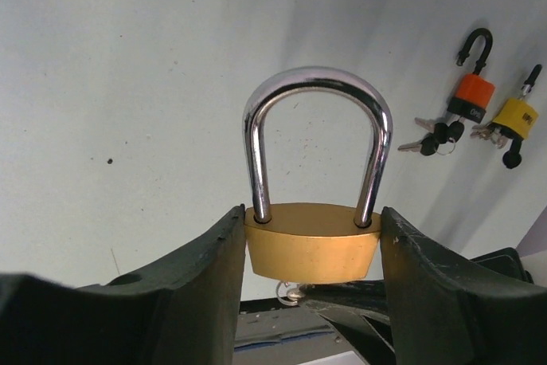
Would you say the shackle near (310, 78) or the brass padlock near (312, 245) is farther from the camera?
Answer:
the brass padlock
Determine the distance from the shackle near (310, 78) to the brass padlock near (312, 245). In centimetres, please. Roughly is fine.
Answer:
~6 centimetres
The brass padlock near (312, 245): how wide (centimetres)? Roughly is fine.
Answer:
~5 centimetres
